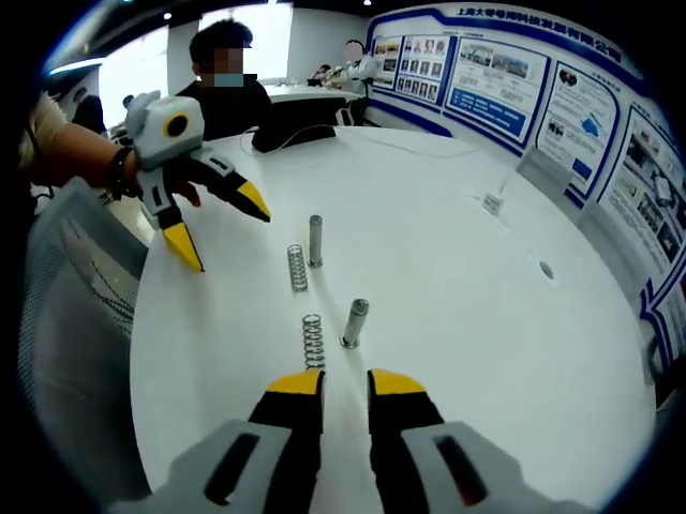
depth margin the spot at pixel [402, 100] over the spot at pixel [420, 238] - 243.7 centimeters
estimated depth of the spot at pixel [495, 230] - 33.8 centimeters
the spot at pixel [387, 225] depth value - 29.8 centimeters
